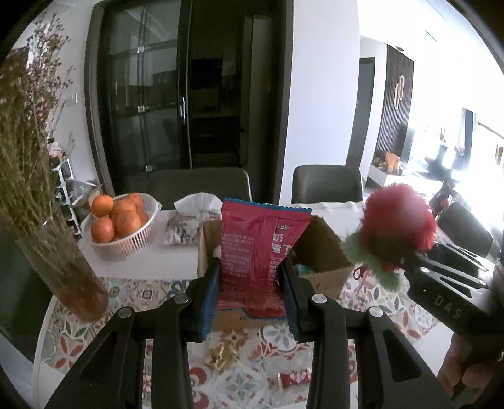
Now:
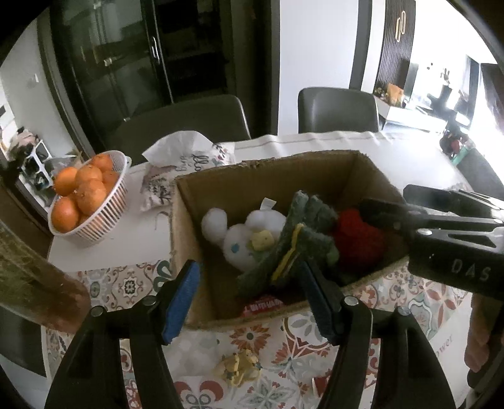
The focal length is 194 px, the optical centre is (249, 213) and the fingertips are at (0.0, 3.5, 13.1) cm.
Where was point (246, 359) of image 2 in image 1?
[228, 350]
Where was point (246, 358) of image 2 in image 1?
[229, 349]
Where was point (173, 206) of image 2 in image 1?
[199, 240]
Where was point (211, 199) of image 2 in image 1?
[221, 239]
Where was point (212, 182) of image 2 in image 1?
[224, 227]
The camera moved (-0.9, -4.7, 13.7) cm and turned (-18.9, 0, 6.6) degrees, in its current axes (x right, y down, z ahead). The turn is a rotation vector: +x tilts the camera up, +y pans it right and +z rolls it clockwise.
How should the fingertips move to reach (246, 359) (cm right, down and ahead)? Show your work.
In image 1: (228, 350)
Lens distortion: significant, but it mostly cancels in the depth
Without the rotation = (228, 350) rotated by (18.9, 0, -6.6) degrees = (241, 271)
Shift in y = 271 − 359 = -88 px
Pixels from centre = 271 − 213 = 58 px
Depth = (focal length × move down − pixels from centre × move ahead) / shift = (194 × (-4.7) − 58 × 13.7) / (-88) = (-911.8 − 794.6) / (-88) = -1706.4 / (-88) = 19.4 cm
Right of the camera ≈ -0.5 cm
Down from the camera ≈ 18.4 cm
From the fingertips = (right, down, depth) − fingertips = (-0.5, 18.4, 19.4) − (0.0, 3.5, 13.1) = (-0.5, 14.9, 6.3) cm
Would closing now pinch that exact spot? no
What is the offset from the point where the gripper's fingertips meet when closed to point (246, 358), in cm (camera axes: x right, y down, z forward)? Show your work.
In image 1: (229, 349)
Lens distortion: significant, but it mostly cancels in the depth
Without the rotation = (229, 349) rotated by (18.9, 0, -6.6) degrees = (242, 270)
Shift in y = 270 − 358 = -88 px
Pixels from centre = 270 − 213 = 57 px
Depth = (focal length × move down − pixels from centre × move ahead) / shift = (194 × (-4.7) − 57 × 13.7) / (-88) = (-911.8 − 780.9) / (-88) = -1692.7 / (-88) = 19.2 cm
Right of the camera ≈ -0.4 cm
Down from the camera ≈ 17.9 cm
From the fingertips = (right, down, depth) − fingertips = (-0.4, 17.9, 19.2) − (0.0, 3.5, 13.1) = (-0.4, 14.4, 6.1) cm
Would closing now pinch that exact spot? no
